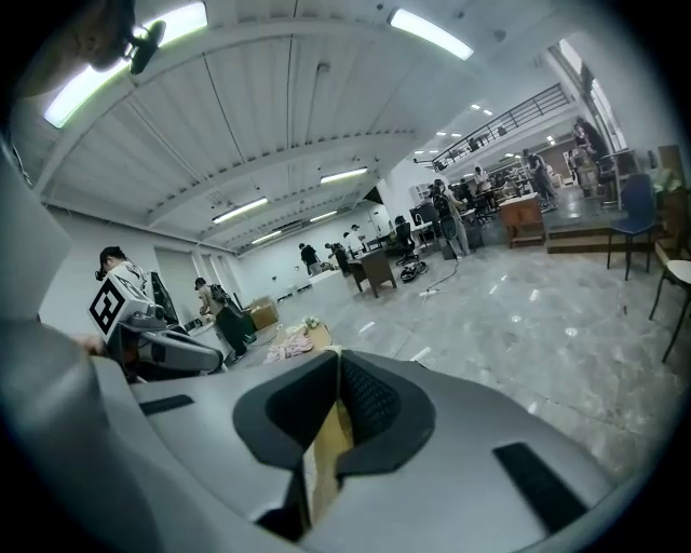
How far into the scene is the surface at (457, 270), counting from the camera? The camera is 7.6 ft from the surface at (457, 270).
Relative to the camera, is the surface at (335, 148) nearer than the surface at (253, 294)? Yes.
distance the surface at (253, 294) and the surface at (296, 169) Estimated: 13.3 ft.
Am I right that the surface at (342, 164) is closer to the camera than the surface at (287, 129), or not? No.
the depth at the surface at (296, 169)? It's 9.9 ft away.
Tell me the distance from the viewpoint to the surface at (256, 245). The surface at (256, 245) sits about 16.5 ft away.
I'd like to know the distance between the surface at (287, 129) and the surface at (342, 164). I'd say 6.5 ft.
